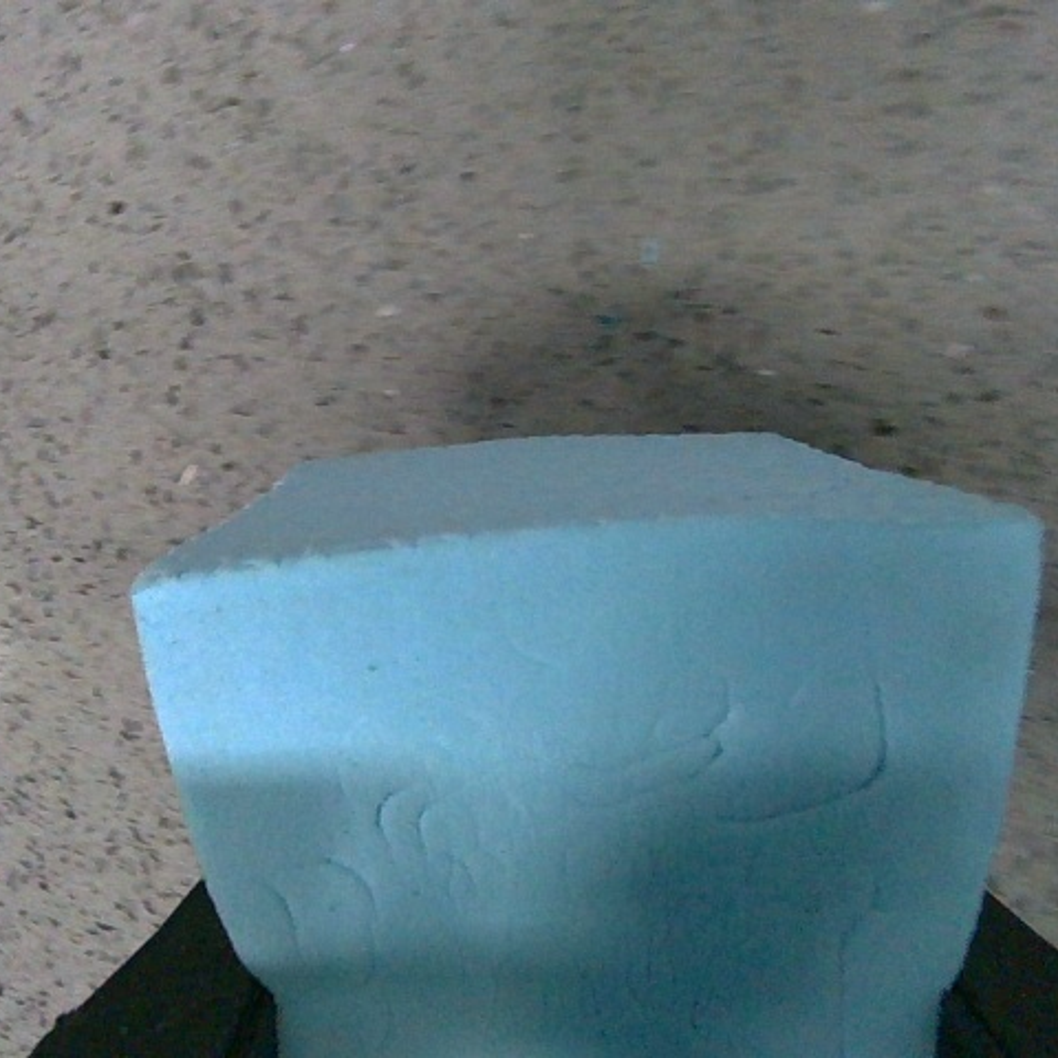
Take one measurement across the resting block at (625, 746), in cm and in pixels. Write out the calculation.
True size ≈ 5.7 cm
Opposite edges: (166, 746), (1012, 746)
Size in the image = 1012 - 166 = 846 px
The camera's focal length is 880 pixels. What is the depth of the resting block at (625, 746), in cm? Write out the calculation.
Depth = focal length × true size / size in the image = 880 × 5.7 / 846 = 5.9 cm
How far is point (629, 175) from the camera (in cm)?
13.9
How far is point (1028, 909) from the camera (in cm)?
14.2
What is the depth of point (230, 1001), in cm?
5.9
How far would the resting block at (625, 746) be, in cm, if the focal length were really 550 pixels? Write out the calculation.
Depth = focal length × true size / size in the image = 550 × 5.7 / 846 = 3.7 cm
